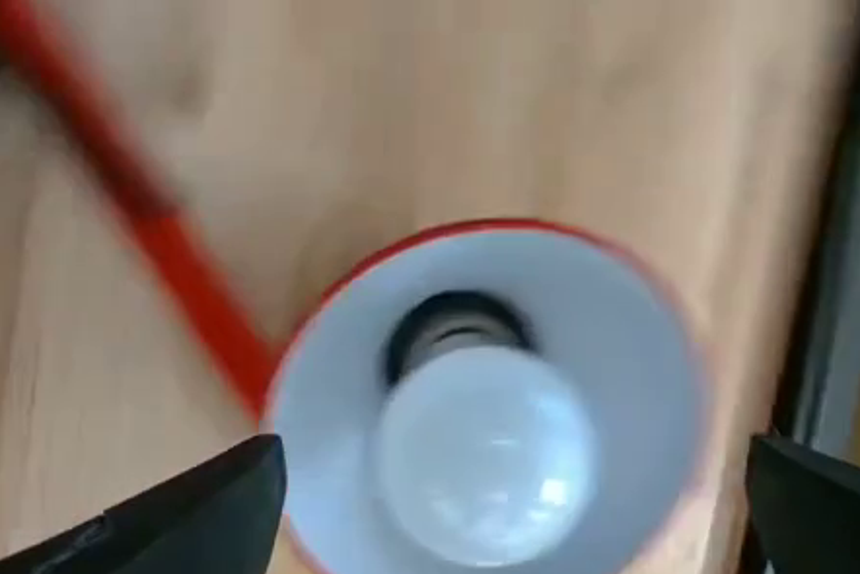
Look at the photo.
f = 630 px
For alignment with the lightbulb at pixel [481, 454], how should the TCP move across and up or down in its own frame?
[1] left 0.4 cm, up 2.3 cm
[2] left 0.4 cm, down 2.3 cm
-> [2] left 0.4 cm, down 2.3 cm
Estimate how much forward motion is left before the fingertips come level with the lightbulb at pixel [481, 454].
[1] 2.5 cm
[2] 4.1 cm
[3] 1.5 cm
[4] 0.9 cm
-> [2] 4.1 cm
